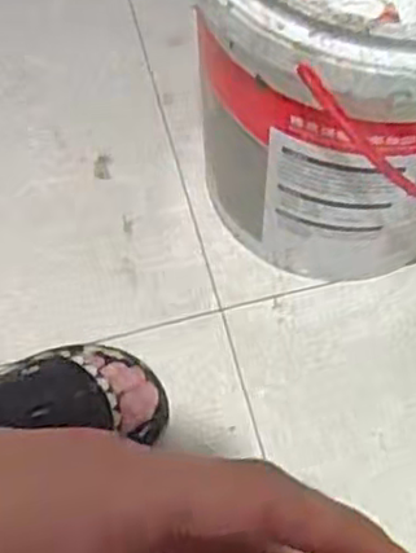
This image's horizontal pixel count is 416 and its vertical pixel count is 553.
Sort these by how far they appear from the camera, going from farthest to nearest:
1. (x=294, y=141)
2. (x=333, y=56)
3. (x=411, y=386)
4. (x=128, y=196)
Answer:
(x=128, y=196) > (x=411, y=386) > (x=294, y=141) > (x=333, y=56)

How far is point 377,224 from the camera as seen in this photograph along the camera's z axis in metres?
0.706

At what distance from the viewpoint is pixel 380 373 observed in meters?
0.806

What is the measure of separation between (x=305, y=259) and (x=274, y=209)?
104mm

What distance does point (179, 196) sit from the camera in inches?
33.30

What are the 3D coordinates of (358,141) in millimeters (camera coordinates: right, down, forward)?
(110, -99, 594)

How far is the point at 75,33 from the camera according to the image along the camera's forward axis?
1.014 metres

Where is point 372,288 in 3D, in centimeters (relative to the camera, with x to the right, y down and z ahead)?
(16.4, 1.2, 81.5)

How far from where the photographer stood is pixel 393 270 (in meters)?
0.822

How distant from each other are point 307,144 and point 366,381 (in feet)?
0.950

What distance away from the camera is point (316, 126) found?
0.590 meters

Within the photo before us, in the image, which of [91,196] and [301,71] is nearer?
[301,71]

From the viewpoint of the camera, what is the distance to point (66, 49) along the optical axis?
1.018m

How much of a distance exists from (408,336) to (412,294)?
4.1 cm

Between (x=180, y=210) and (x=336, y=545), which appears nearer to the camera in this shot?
(x=336, y=545)

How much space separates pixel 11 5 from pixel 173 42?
0.738ft

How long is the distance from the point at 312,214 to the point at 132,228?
8.98 inches

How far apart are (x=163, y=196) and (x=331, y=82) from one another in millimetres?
362

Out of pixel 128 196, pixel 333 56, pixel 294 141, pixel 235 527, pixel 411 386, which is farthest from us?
pixel 128 196

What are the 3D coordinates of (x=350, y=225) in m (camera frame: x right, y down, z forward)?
(0.124, -0.044, 0.711)

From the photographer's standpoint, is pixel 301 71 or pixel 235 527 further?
pixel 301 71

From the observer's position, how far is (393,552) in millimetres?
211

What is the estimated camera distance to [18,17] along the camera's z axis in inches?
40.75
